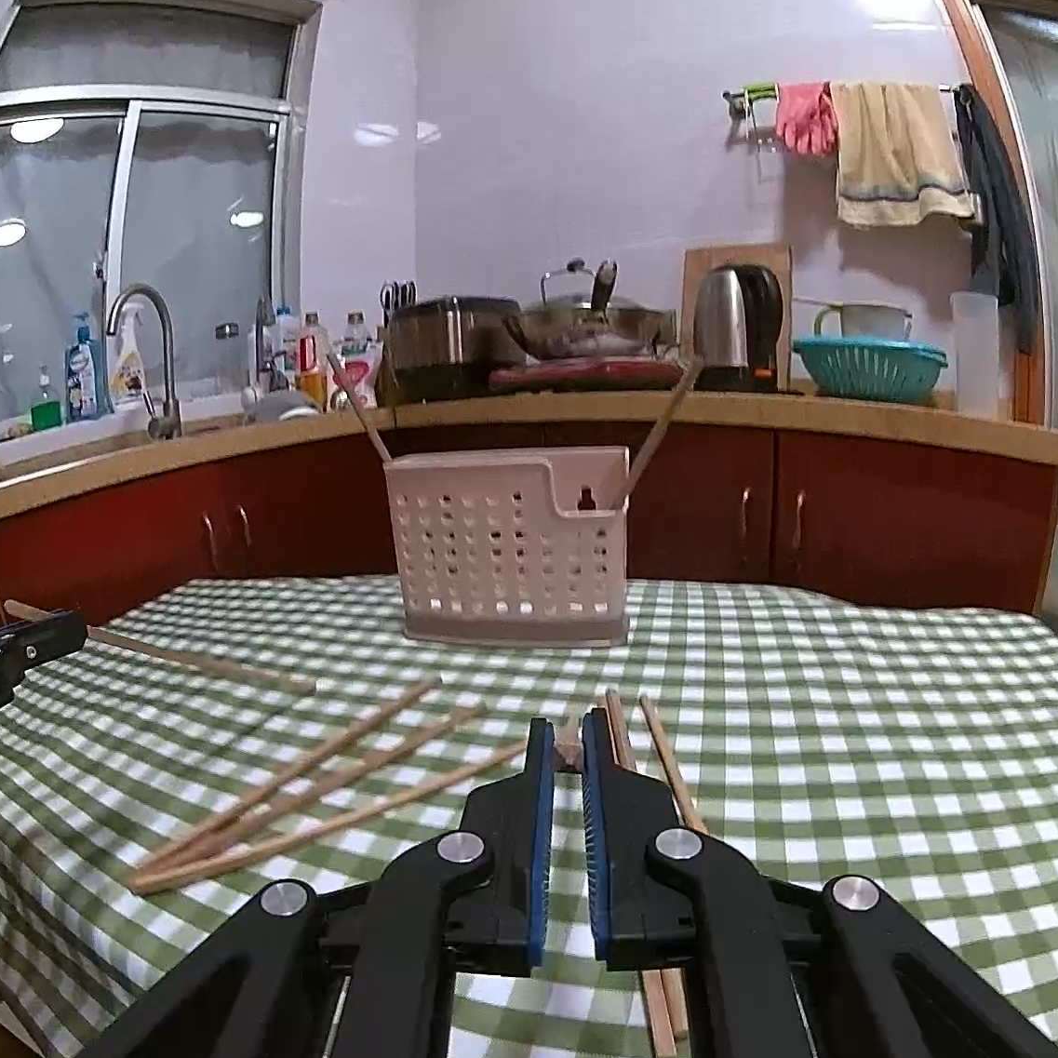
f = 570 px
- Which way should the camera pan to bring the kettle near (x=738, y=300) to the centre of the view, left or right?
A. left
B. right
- B.
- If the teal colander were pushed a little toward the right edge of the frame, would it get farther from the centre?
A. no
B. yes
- B.
